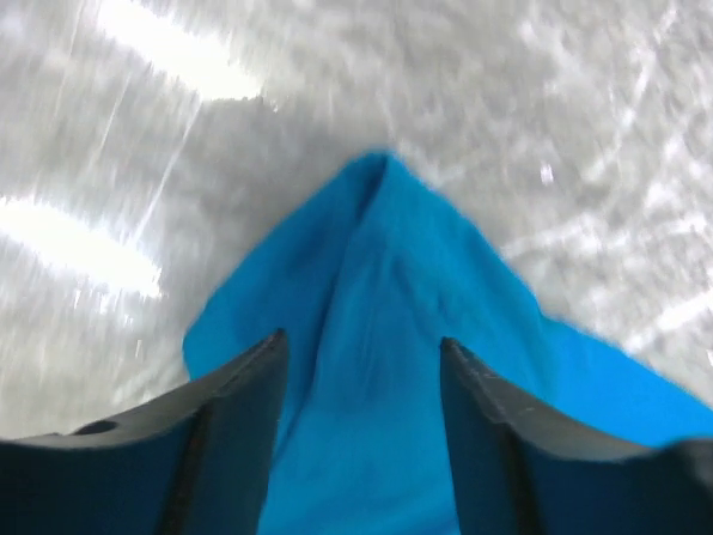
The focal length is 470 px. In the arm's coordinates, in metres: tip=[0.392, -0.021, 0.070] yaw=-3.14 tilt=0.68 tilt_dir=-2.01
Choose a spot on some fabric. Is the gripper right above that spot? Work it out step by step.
Fabric: pixel (376, 272)
Going straight down, the gripper lands at: (328, 301)
Offset right in the picture ≈ 0.020 m
Offset up in the picture ≈ 0.012 m
Picture right, in the arm's axes = (cos(yaw), sin(yaw)) = (cos(-3.14), sin(-3.14)) = (-1.000, -0.002)
Picture up, in the arm's axes = (-sin(yaw), cos(yaw)) = (0.002, -1.000)
Move = offset right · picture right + offset up · picture up = 0.020 · (-1.000, -0.002) + 0.012 · (0.002, -1.000) = (-0.020, -0.012) m
Goal = tip + move = (0.392, -0.021) + (-0.020, -0.012) = (0.372, -0.033) m
Distance to move = √((-0.020)² + (-0.012)²) = 0.023 m
Lined up (within 0.02 m)? 0.023 ≥ 0.02, so no
